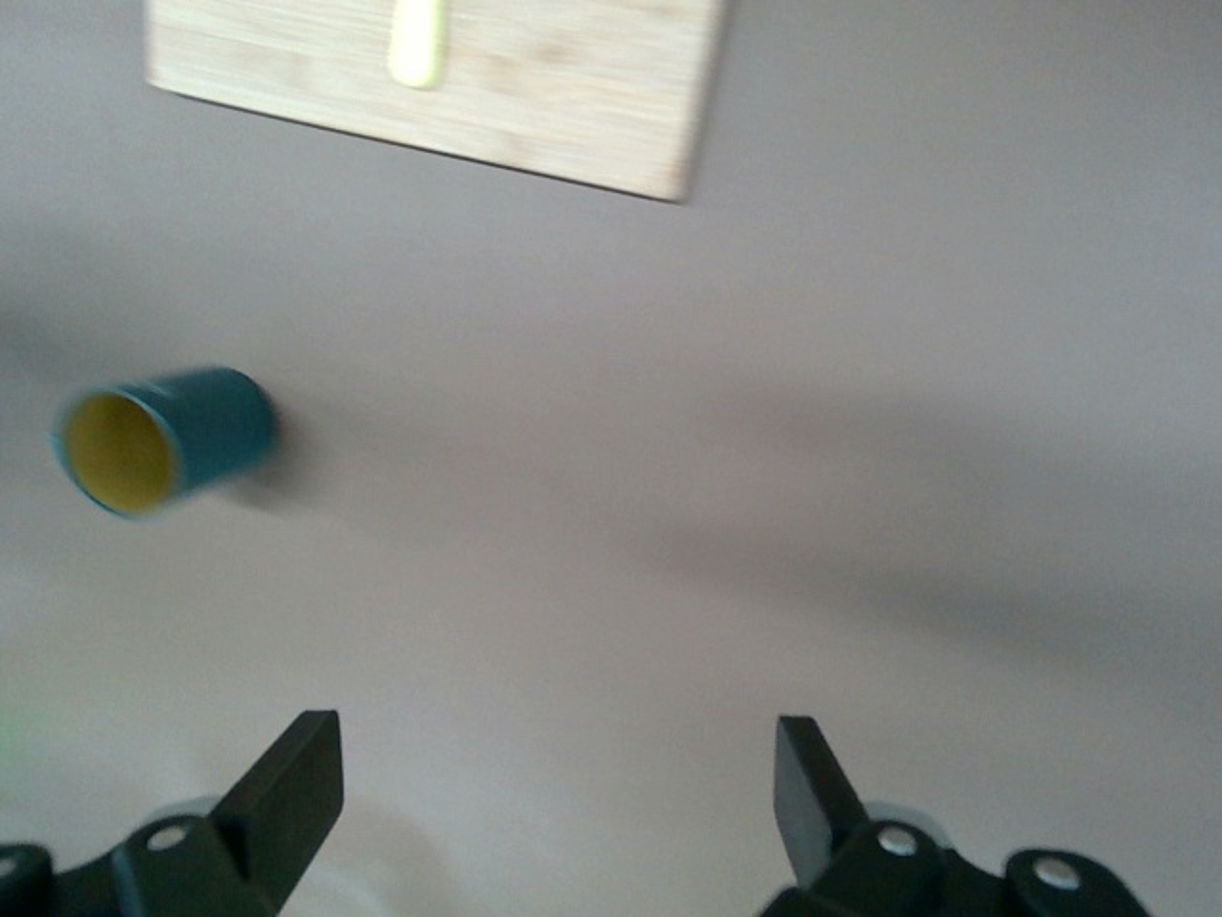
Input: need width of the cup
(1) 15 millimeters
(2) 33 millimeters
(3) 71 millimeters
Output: (3) 71 millimeters
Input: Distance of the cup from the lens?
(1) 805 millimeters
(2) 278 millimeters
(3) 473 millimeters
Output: (3) 473 millimeters
